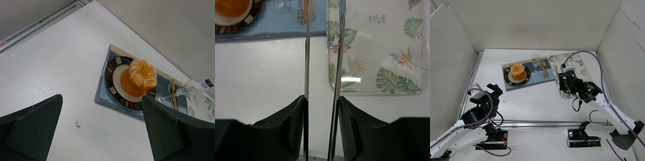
| depth offset the point at (x=238, y=87) relative to the point at (x=374, y=118) | 30.6 centimetres |
| depth reading for the leaf-patterned tray seen at (x=383, y=50) | 40.3 centimetres |
| depth at the point at (x=232, y=77) | 38.9 centimetres |
| line length the blue placemat seen at (x=265, y=28) to the leaf-patterned tray seen at (x=383, y=50) | 36.2 centimetres |
| the blue placemat seen at (x=265, y=28) observed depth | 39.3 centimetres |
